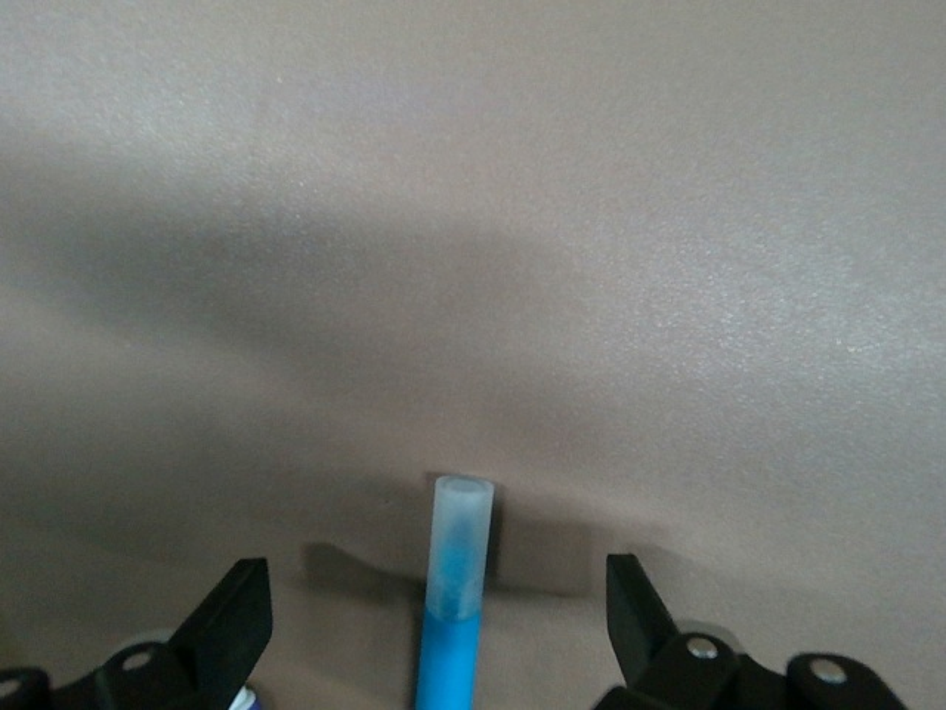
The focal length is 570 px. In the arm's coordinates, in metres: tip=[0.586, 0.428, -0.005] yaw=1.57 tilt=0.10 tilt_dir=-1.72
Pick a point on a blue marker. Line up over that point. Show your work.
Blue marker: pixel (461, 499)
Spot straight below the gripper: (438, 565)
Offset right in the picture ≈ 0.009 m
Offset up in the picture ≈ 0.024 m
Picture right, in the arm's axes = (cos(yaw), sin(yaw)) = (cos(1.57), sin(1.57)) = (0.001, 1.000)
Picture up, in the arm's axes = (-sin(yaw), cos(yaw)) = (-1.000, 0.001)
Move = offset right × picture right + offset up × picture up = 0.009 × (0.001, 1.000) + 0.024 × (-1.000, 0.001) = (-0.024, 0.009) m
Goal = tip + move = (0.586, 0.428) + (-0.024, 0.009) = (0.562, 0.437) m
Distance to move = √((-0.024)² + 0.009²) = 0.026 m
Lined up to begin with (within 0.02 m)? 0.026 ≥ 0.02, so no
